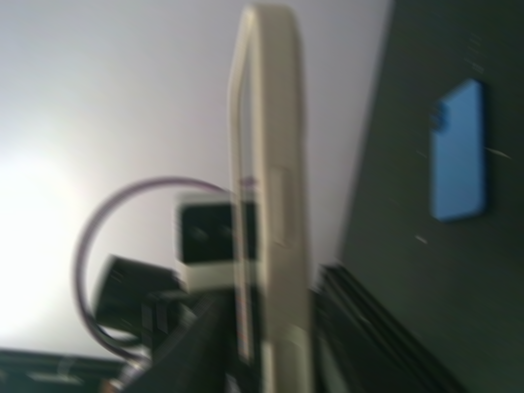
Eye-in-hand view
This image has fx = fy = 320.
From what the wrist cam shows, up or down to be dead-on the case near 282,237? up
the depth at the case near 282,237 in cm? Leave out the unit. 6.4
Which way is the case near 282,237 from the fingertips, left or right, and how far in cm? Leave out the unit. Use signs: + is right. 0.2
